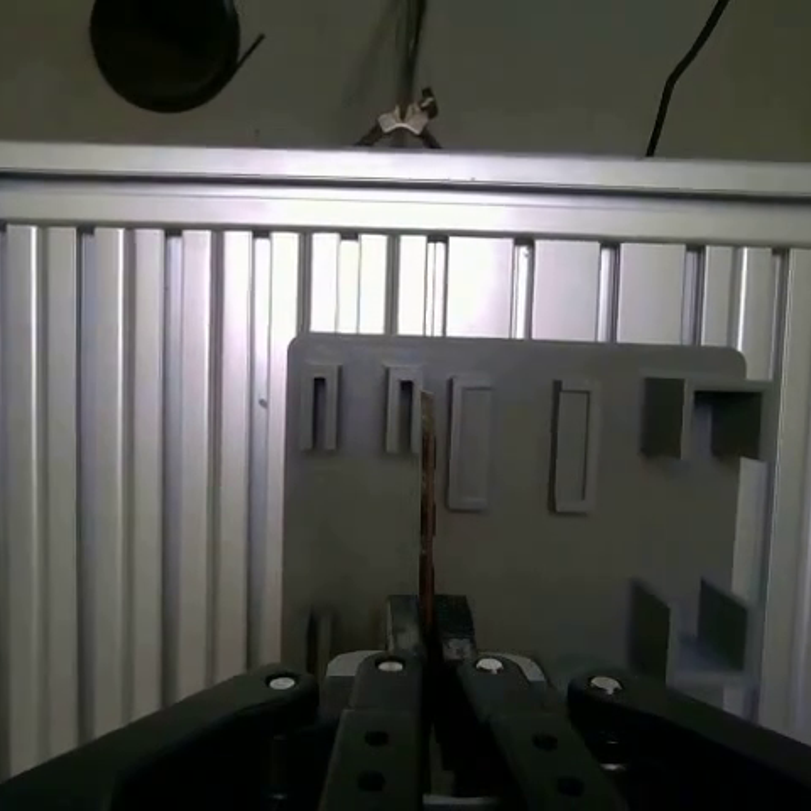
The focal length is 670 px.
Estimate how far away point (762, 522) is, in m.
0.310
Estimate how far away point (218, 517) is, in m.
0.306
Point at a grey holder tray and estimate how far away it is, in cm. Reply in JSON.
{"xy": [588, 465], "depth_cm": 29.2}
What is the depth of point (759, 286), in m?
0.303
